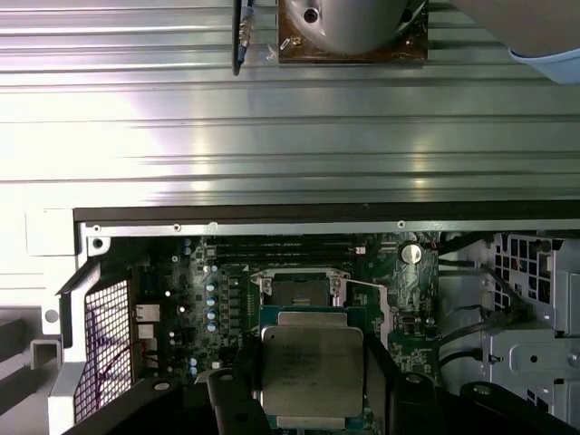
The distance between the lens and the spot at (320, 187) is 39.0 centimetres.
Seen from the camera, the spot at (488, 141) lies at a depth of 38.7 centimetres.
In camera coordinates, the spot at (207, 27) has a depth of 38.7 centimetres.
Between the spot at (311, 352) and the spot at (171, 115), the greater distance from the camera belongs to the spot at (171, 115).
